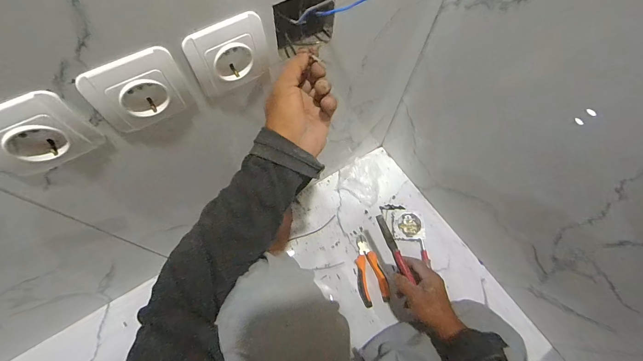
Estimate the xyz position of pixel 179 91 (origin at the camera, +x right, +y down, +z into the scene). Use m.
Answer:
(-0.143, -0.089, 0.299)

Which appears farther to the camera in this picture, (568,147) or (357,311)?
(357,311)

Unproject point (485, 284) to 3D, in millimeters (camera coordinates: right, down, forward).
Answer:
(377, 239, 688)

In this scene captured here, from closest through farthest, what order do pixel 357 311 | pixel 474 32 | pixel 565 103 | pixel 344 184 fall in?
pixel 565 103 < pixel 474 32 < pixel 357 311 < pixel 344 184

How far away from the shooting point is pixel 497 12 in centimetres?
38.8

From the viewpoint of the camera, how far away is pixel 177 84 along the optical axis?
0.292 m

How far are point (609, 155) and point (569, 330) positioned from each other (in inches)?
16.05

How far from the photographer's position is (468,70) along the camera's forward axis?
0.466 m

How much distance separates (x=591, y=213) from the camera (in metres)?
0.415

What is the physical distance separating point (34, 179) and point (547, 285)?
0.778m

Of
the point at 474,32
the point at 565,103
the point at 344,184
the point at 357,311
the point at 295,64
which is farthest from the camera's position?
the point at 344,184

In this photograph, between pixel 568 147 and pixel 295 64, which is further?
pixel 568 147

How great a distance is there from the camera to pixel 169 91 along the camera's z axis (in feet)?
0.949

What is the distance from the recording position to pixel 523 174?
475 mm

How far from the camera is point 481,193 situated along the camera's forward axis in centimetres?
58.2

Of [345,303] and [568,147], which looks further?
[345,303]

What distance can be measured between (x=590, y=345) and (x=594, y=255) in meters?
0.228

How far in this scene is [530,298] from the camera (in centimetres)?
62.0

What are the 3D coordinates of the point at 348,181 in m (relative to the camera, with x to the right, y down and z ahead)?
(0.071, 0.002, 0.771)

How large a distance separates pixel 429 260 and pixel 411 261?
0.162m

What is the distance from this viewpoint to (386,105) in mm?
632

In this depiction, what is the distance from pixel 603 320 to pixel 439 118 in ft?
1.409

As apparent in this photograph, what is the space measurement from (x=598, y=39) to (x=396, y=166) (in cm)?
50.5
